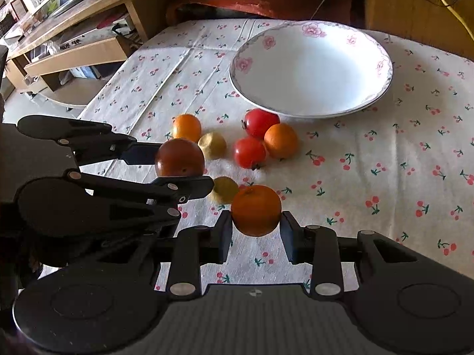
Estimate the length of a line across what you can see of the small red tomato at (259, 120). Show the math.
True span ≈ 2.8 cm
Opposite edges: (247, 133), (268, 112)
Apparent span = √((268 - 247)² + (133 - 112)²) = 30 px
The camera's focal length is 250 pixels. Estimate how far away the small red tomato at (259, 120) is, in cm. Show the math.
Distance from the camera = focal length · true span / apparent span = 250 · 2.8 / 30 = 23.3 cm
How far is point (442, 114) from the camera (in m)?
0.215
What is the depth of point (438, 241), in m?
0.152
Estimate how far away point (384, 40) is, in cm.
28.3
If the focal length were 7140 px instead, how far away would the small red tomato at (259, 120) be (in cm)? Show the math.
Distance from the camera = focal length · true span / apparent span = 7140 · 2.8 / 30 = 666.4 cm
